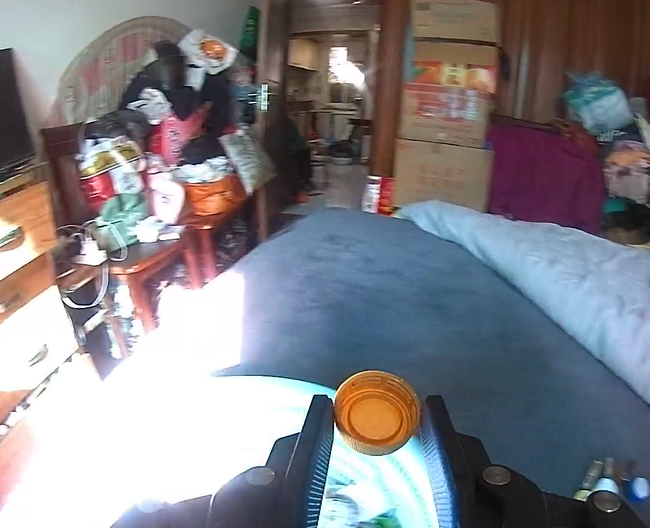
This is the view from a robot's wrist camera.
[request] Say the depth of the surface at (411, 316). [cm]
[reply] 72.7
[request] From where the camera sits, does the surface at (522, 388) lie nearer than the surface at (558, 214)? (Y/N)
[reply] Y
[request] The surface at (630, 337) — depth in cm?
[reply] 50.2
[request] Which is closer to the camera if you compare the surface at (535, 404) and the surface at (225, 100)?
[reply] surface at (535, 404)
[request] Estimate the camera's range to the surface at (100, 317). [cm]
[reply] 117.4
